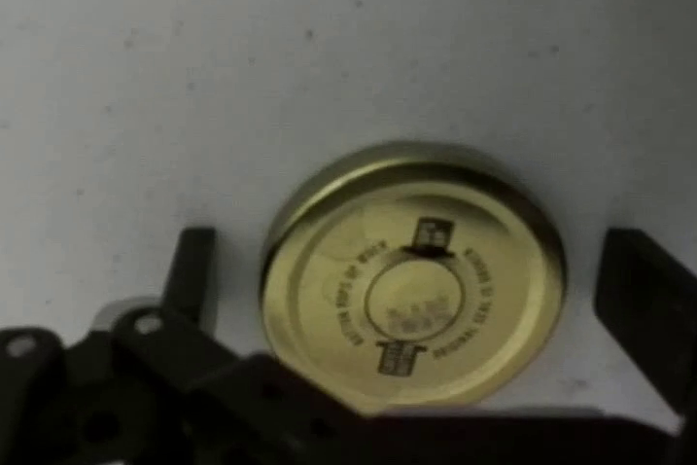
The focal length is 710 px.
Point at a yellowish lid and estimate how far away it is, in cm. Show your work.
Pixel: (415, 257)
Edge pixels: (262, 290), (562, 260)
Size in the image = sqrt((562 - 262)^2 + (290 - 260)^2) = 301 px
True size ≈ 6.4 cm
Distance = focal length * true size / size in the image = 710 * 6.4 / 301 = 15.1 cm
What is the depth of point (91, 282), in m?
0.158
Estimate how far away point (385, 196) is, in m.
0.144
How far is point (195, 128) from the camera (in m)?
0.145
